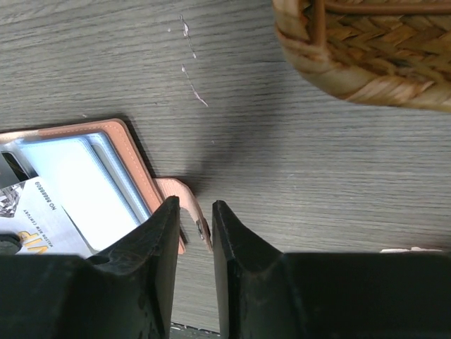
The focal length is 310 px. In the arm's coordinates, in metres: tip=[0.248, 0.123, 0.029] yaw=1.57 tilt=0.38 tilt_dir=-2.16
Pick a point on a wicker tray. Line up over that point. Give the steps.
Wicker tray: pixel (404, 53)
Going straight down, the gripper lands at: (207, 180)
Gap right in the image: about 0.059 m
Gap up in the image: about 0.083 m
Image right, in the arm's axes = (cos(yaw), sin(yaw)) = (cos(1.57), sin(1.57)) = (0.001, 1.000)
Image up, in the arm's axes = (-sin(yaw), cos(yaw)) = (-1.000, 0.001)
Move = gap right * image right + gap up * image up = 0.059 * (0.001, 1.000) + 0.083 * (-1.000, 0.001) = (-0.083, 0.059) m
New position = tip + move = (0.248, 0.123) + (-0.083, 0.059) = (0.165, 0.182) m
Length of the move = sqrt((-0.083)^2 + 0.059^2) = 0.102 m
Already lined up (within 0.02 m)? 0.102 >= 0.02, so no
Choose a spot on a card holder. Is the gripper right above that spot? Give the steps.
Card holder: pixel (156, 188)
Going straight down, the gripper lands at: (207, 180)
Gap right in the image: about -0.029 m
Gap up in the image: about -0.012 m
Image right, in the arm's axes = (cos(yaw), sin(yaw)) = (cos(1.57), sin(1.57)) = (0.001, 1.000)
Image up, in the arm's axes = (-sin(yaw), cos(yaw)) = (-1.000, 0.001)
Move = gap right * image right + gap up * image up = -0.029 * (0.001, 1.000) + (-0.012) * (-1.000, 0.001) = (0.012, -0.029) m
New position = tip + move = (0.248, 0.123) + (0.012, -0.029) = (0.260, 0.094) m
Length of the move = sqrt(0.012^2 + (-0.029)^2) = 0.031 m
Lined up (within 0.02 m)? 0.031 >= 0.02, so no
